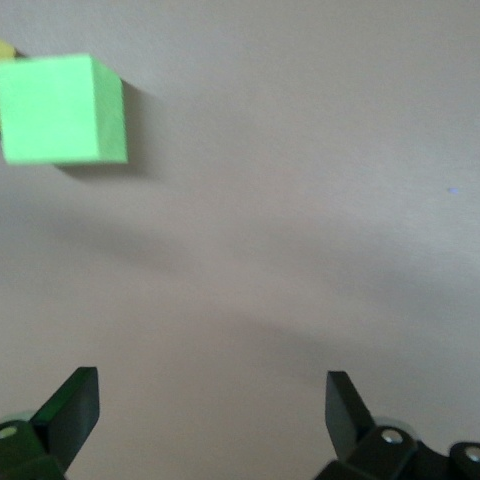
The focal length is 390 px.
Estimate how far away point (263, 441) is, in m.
0.35
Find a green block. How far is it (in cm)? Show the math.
Pixel: (61, 112)
Edge pixels: (56, 57), (64, 163)
Size in the image = sqrt((64 - 56)^2 + (163 - 57)^2) = 106 px
True size: about 6.2 cm
Depth = focal length * true size / size in the image = 390 * 6.2 / 106 = 22.8 cm
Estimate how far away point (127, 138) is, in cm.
29.4
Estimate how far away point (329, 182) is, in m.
0.30
